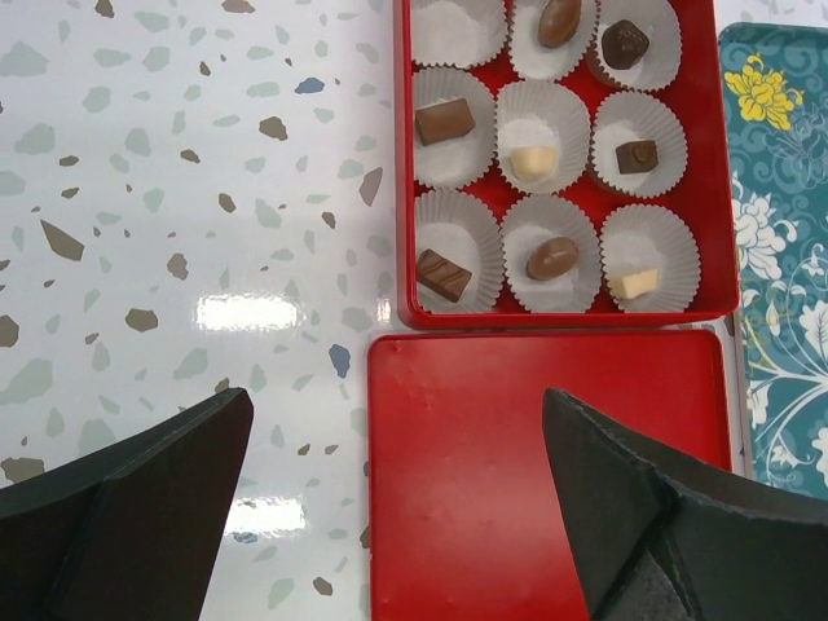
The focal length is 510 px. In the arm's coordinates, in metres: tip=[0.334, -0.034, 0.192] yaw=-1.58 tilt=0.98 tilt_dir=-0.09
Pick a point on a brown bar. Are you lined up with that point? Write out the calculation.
Brown bar: at (446, 278)
Going straight down, the gripper lands at: (372, 389)
Gap right in the picture ≈ 0.044 m
Gap up in the picture ≈ 0.068 m
Picture right, in the arm's axes = (cos(yaw), sin(yaw)) = (cos(-1.58), sin(-1.58)) = (-0.009, -1.000)
Picture up, in the arm's axes = (-sin(yaw), cos(yaw)) = (1.000, -0.009)
Move = gap right * picture right + gap up * picture up = 0.044 * (-0.009, -1.000) + 0.068 * (1.000, -0.009) = (0.068, -0.045) m
Goal = tip + move = (0.334, -0.034) + (0.068, -0.045) = (0.402, -0.079) m
Length of the move = sqrt(0.068^2 + (-0.045)^2) = 0.082 m
Lined up (within 0.02 m)? 0.082 >= 0.02, so no
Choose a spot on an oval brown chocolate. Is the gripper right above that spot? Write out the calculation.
Oval brown chocolate: at (553, 258)
Going straight down, the gripper lands at: (372, 389)
Gap right in the picture ≈ 0.113 m
Gap up in the picture ≈ 0.083 m
Picture right, in the arm's axes = (cos(yaw), sin(yaw)) = (cos(-1.58), sin(-1.58)) = (-0.009, -1.000)
Picture up, in the arm's axes = (-sin(yaw), cos(yaw)) = (1.000, -0.009)
Move = gap right * picture right + gap up * picture up = 0.113 * (-0.009, -1.000) + 0.083 * (1.000, -0.009) = (0.082, -0.114) m
Goal = tip + move = (0.334, -0.034) + (0.082, -0.114) = (0.416, -0.148) m
Length of the move = sqrt(0.082^2 + (-0.114)^2) = 0.140 m
Lined up (within 0.02 m)? 0.140 >= 0.02, so no
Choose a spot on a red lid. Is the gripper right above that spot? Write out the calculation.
Red lid: at (470, 544)
Going straight down, the gripper lands at: (372, 389)
Gap right in the picture ≈ 0.063 m
Gap up in the picture ≈ -0.098 m
Picture right, in the arm's axes = (cos(yaw), sin(yaw)) = (cos(-1.58), sin(-1.58)) = (-0.009, -1.000)
Picture up, in the arm's axes = (-sin(yaw), cos(yaw)) = (1.000, -0.009)
Move = gap right * picture right + gap up * picture up = 0.063 * (-0.009, -1.000) + (-0.098) * (1.000, -0.009) = (-0.099, -0.062) m
Goal = tip + move = (0.334, -0.034) + (-0.099, -0.062) = (0.235, -0.096) m
Length of the move = sqrt((-0.099)^2 + (-0.062)^2) = 0.117 m
Lined up (within 0.02 m)? 0.117 >= 0.02, so no
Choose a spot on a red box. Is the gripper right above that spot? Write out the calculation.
Red box: at (700, 199)
Going straight down, the gripper lands at: (372, 389)
Gap right in the picture ≈ 0.211 m
Gap up in the picture ≈ 0.122 m
Picture right, in the arm's axes = (cos(yaw), sin(yaw)) = (cos(-1.58), sin(-1.58)) = (-0.009, -1.000)
Picture up, in the arm's axes = (-sin(yaw), cos(yaw)) = (1.000, -0.009)
Move = gap right * picture right + gap up * picture up = 0.211 * (-0.009, -1.000) + 0.122 * (1.000, -0.009) = (0.120, -0.212) m
Goal = tip + move = (0.334, -0.034) + (0.120, -0.212) = (0.454, -0.246) m
Length of the move = sqrt(0.120^2 + (-0.212)^2) = 0.244 m
Lined up (within 0.02 m)? 0.244 >= 0.02, so no
